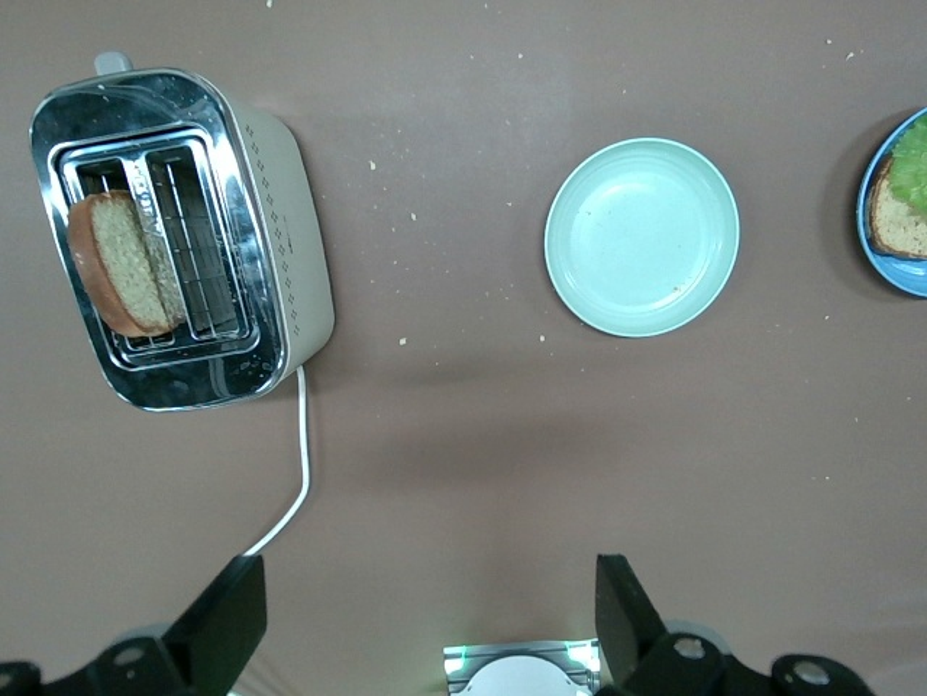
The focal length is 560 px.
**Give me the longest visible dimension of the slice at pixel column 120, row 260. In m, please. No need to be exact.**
About 0.10m.

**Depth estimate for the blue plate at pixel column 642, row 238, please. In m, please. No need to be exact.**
Close to 0.58m.

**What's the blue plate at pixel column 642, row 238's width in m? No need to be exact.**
Somewhere near 0.20m.

